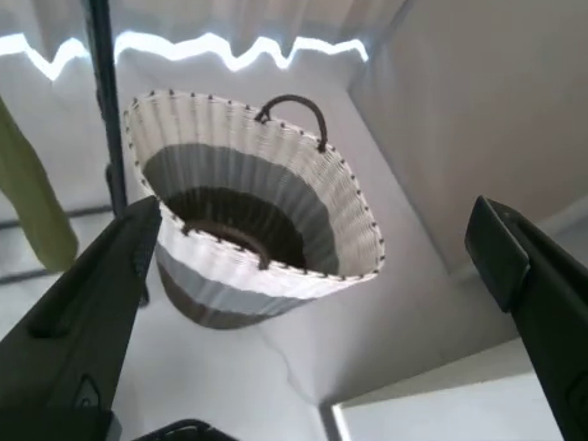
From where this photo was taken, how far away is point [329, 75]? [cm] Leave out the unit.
162

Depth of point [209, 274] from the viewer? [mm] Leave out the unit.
751

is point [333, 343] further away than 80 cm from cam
yes

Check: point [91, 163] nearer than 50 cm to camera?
no

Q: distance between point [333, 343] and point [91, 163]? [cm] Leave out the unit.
85

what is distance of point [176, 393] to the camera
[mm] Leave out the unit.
956

